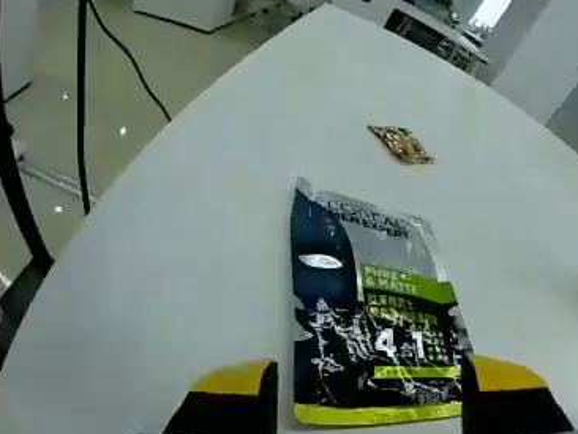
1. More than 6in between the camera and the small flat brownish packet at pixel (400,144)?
yep
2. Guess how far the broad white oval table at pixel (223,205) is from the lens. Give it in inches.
~7.6in
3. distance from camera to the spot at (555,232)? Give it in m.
~0.329m
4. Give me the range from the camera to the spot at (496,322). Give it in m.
~0.196m
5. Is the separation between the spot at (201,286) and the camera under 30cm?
yep
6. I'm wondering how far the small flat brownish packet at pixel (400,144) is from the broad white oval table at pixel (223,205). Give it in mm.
~214mm
